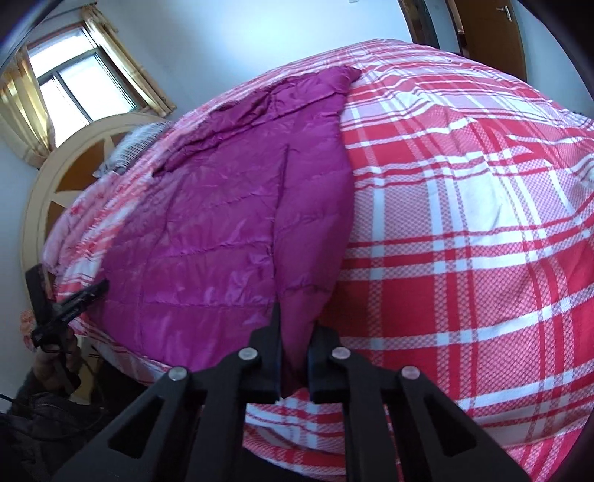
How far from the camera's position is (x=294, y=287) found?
0.356 ft

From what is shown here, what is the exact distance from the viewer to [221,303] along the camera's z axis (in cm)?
15.6

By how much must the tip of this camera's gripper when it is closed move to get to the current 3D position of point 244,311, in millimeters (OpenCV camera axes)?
(-31, 2, 16)

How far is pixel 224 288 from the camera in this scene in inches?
6.32

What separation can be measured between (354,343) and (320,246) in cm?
5.7

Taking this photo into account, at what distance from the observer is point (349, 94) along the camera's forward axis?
277 mm

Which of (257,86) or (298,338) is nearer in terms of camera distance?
(298,338)

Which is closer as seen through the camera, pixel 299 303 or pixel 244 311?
pixel 299 303

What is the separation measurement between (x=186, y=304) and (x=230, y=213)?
9.0 centimetres

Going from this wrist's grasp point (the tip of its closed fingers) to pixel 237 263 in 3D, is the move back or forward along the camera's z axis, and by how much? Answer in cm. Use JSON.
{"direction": "forward", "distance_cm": 3.7}

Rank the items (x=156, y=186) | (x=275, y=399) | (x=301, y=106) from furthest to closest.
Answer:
(x=156, y=186) > (x=301, y=106) > (x=275, y=399)

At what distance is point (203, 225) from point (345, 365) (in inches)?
7.42

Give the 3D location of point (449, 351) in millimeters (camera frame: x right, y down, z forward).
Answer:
(85, 53, 92)

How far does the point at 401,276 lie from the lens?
0.395 ft

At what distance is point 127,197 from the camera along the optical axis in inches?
20.83

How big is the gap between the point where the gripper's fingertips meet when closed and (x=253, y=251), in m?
0.06

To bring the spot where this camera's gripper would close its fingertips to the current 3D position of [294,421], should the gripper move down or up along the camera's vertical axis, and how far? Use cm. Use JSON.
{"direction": "down", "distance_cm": 6.2}

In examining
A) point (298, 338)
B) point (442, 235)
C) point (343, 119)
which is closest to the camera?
point (298, 338)

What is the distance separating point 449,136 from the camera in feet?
0.47

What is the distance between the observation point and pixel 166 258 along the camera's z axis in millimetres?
216

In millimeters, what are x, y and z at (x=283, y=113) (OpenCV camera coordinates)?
(-10, -201, 287)

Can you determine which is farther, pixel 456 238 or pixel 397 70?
pixel 397 70

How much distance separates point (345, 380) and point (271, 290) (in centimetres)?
8.2

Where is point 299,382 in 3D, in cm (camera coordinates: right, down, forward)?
(0.4, 5.6, 8.6)

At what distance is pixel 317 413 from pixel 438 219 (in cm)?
13.4

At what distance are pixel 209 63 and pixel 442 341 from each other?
9.159 ft

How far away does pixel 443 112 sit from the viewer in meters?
0.16
